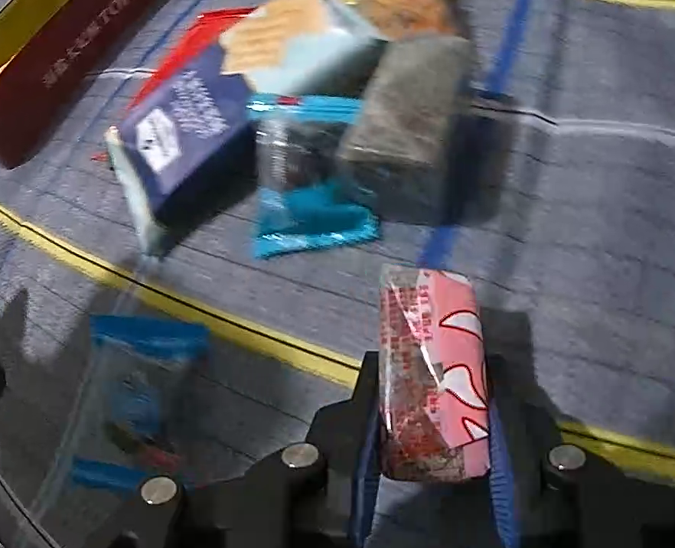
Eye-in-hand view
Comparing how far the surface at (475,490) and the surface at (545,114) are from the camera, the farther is the surface at (545,114).
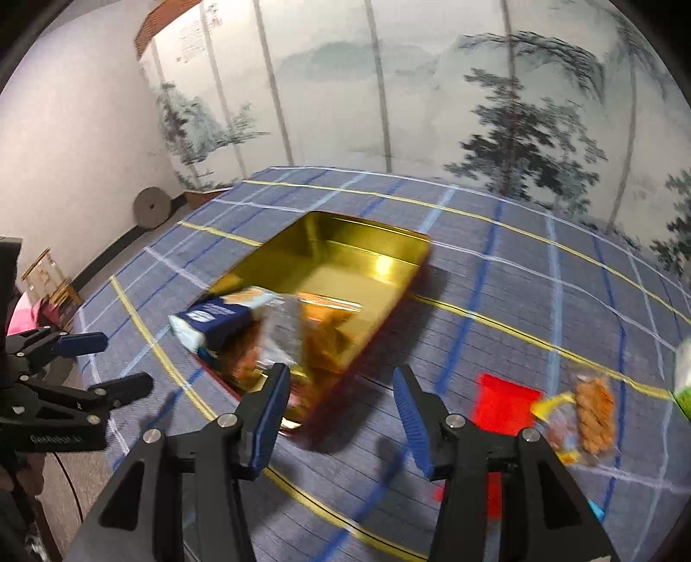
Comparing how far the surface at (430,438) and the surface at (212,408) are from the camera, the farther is the surface at (212,408).
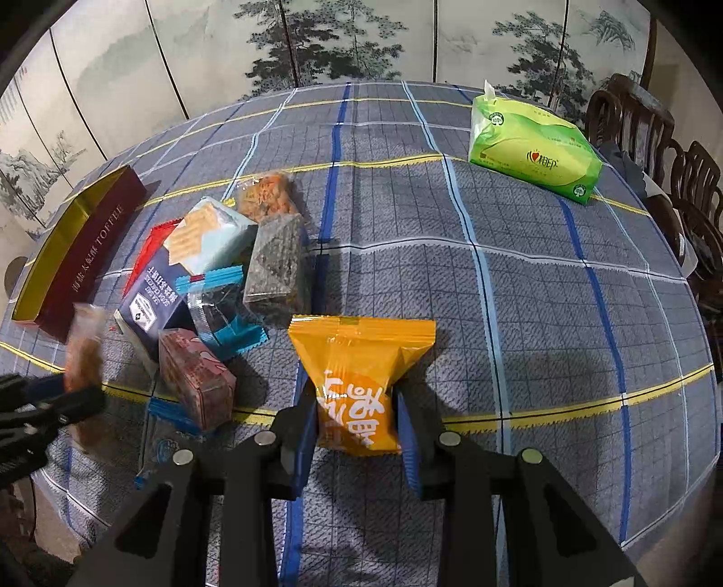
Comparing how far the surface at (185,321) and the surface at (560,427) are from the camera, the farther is the surface at (185,321).
